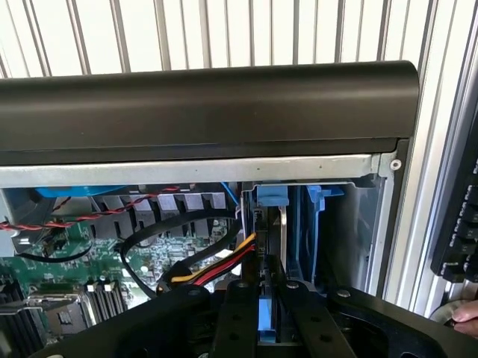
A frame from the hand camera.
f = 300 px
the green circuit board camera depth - 346 mm.
